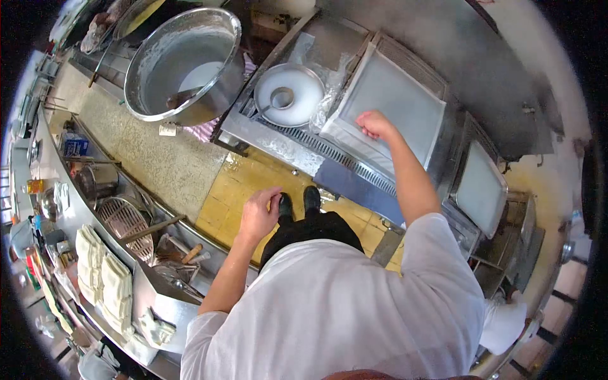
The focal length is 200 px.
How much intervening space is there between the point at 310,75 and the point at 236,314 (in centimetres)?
71.6

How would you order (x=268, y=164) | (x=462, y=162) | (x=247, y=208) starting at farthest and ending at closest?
1. (x=268, y=164)
2. (x=462, y=162)
3. (x=247, y=208)

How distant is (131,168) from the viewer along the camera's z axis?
4.361 feet

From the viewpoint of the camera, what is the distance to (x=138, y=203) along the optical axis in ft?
3.244

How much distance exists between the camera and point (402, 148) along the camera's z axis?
0.406 meters

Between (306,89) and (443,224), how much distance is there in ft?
1.926

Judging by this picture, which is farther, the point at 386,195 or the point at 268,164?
the point at 268,164

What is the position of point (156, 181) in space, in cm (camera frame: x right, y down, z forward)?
(-124.2, -6.6, 135.5)

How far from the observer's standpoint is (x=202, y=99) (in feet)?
1.568

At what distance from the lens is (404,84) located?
58.6 cm

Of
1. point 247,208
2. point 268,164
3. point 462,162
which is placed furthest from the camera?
point 268,164

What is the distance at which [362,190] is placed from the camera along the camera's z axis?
661mm

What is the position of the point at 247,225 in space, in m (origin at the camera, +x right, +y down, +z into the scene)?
(-0.120, 0.082, 0.430)

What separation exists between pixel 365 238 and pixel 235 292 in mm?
1291

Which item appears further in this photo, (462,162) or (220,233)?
(220,233)

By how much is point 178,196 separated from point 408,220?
1.590 m

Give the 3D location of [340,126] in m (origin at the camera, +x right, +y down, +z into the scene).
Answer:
(0.125, -0.194, 0.573)

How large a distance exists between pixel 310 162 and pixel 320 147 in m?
0.104

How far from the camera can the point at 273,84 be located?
1.991ft

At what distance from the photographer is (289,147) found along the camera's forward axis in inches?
24.54

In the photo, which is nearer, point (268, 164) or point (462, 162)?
point (462, 162)

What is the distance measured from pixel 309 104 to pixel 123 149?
190.5cm

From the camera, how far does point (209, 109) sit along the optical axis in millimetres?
520
